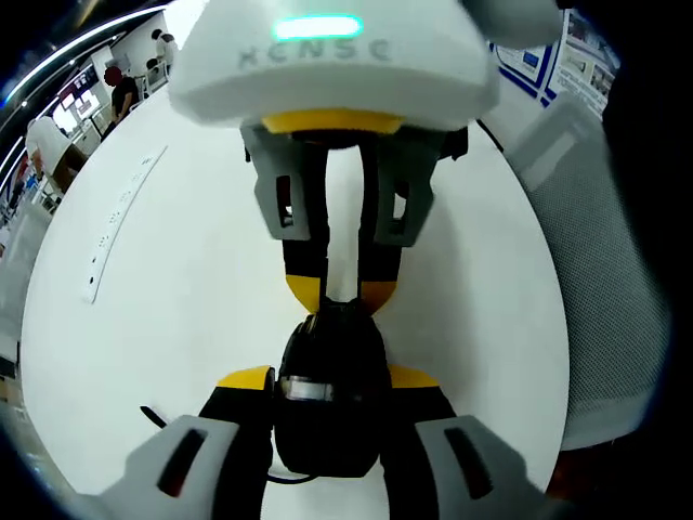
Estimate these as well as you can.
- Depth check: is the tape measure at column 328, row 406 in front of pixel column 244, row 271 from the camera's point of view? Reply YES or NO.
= YES
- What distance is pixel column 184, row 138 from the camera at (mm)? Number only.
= 295
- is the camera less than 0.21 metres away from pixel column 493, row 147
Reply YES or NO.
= NO
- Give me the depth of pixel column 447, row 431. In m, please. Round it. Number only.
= 0.05
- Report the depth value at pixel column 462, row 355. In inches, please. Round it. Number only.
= 6
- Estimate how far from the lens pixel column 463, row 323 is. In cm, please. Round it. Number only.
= 16
